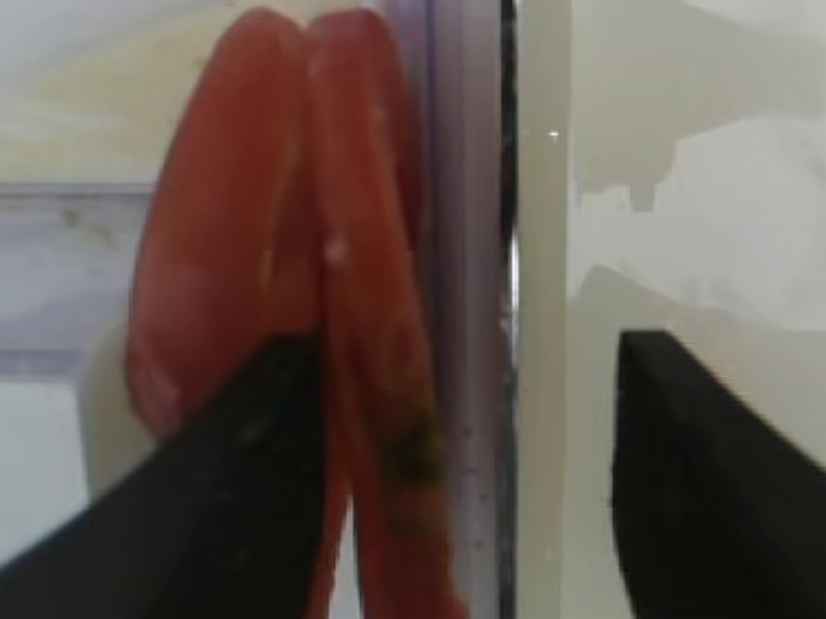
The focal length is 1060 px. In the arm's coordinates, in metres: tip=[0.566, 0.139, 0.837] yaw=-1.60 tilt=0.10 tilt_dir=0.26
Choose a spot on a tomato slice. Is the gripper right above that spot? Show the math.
Tomato slice: pixel (365, 171)
Going straight down, the gripper lands at: (475, 241)
Offset right in the image ≈ -0.011 m
Offset up in the image ≈ 0.028 m
Image right, in the arm's axes = (cos(yaw), sin(yaw)) = (cos(-1.60), sin(-1.60)) = (-0.029, -1.000)
Image up, in the arm's axes = (-sin(yaw), cos(yaw)) = (1.000, -0.029)
Move = offset right * image right + offset up * image up = -0.011 * (-0.029, -1.000) + 0.028 * (1.000, -0.029) = (0.028, 0.010) m
New position = tip + move = (0.566, 0.139) + (0.028, 0.010) = (0.594, 0.149) m
Distance to move = sqrt(0.028^2 + 0.010^2) = 0.030 m
Lined up (within 0.02 m)? 0.030 >= 0.02, so no
